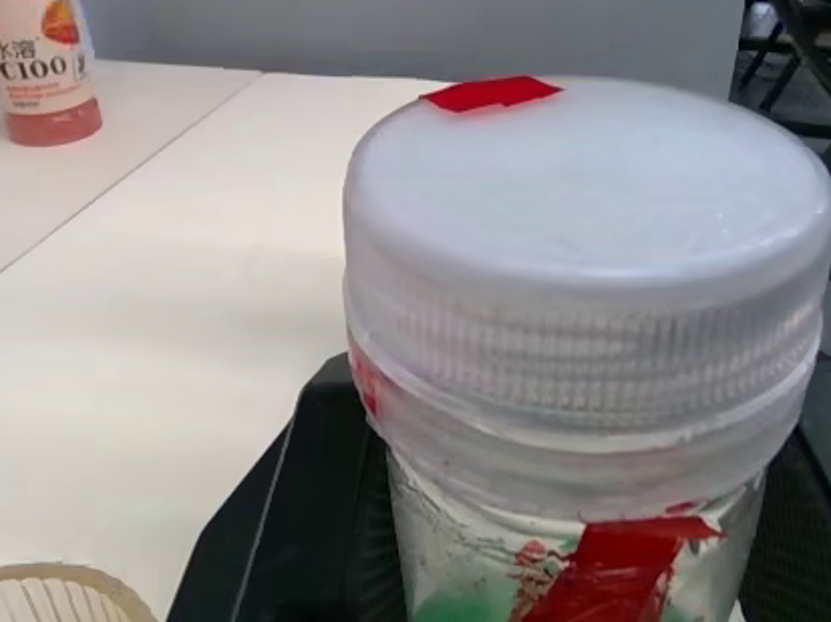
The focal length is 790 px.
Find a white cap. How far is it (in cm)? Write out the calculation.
Position in the image: (592, 226)
Edges: (347, 295), (821, 295)
Span in the image = 821 - 347 = 474 px
Physical span ≈ 3.6 cm
Distance from the camera = focal length * physical span / span in the image = 790 * 3.6 / 474 = 6.0 cm
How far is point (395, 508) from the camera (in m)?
0.07
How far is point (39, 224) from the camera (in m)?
0.45
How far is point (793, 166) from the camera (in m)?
0.06
